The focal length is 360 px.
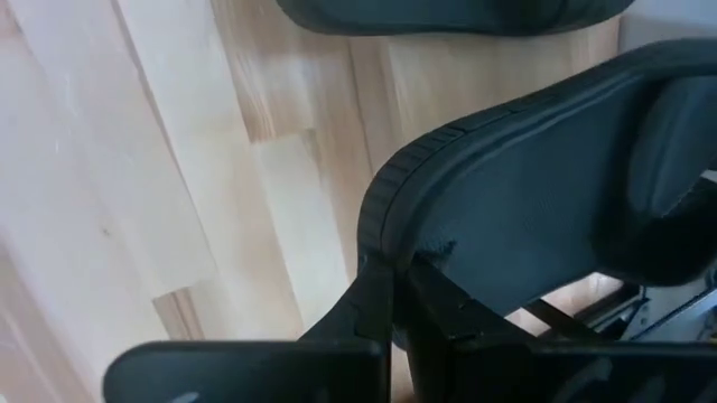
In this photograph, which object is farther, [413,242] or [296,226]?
[296,226]

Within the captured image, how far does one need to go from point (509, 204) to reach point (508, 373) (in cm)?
9.3

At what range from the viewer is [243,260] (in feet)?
0.82

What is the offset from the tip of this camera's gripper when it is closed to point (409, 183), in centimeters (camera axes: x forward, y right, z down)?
(-1.1, 0.3, -2.4)

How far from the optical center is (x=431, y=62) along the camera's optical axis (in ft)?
0.71

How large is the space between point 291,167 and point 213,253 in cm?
7.7

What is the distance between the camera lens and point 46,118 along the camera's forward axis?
0.604 ft

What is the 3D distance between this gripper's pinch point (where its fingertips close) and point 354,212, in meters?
0.17

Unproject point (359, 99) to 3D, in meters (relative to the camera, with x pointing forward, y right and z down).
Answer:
(0.250, 0.000, -0.072)

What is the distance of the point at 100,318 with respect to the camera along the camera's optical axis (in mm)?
222

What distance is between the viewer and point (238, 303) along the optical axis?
0.26 m

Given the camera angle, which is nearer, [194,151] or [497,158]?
[497,158]

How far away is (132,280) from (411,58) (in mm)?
216

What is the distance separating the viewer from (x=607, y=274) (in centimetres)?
16.5

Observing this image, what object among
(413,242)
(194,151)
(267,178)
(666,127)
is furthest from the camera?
(267,178)

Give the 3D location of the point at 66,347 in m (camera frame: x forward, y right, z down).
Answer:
(0.219, -0.178, 0.088)

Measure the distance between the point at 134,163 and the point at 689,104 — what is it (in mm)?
268

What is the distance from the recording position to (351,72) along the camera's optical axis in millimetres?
243

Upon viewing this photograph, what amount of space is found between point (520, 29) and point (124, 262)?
0.26 metres

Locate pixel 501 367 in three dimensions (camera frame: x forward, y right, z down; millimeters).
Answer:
(44, 17, 20)

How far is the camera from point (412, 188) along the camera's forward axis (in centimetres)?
9.8

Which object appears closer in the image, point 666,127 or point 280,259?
point 666,127

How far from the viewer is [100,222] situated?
0.679 ft

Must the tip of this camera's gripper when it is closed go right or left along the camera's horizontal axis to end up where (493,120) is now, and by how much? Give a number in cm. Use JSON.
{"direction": "right", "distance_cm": 3.0}

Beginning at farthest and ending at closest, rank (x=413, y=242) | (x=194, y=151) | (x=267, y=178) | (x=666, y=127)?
(x=267, y=178) → (x=194, y=151) → (x=666, y=127) → (x=413, y=242)

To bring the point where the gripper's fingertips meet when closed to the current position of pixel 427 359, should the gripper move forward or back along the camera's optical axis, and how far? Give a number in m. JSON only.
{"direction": "back", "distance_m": 0.036}

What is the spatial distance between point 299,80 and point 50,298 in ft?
0.64
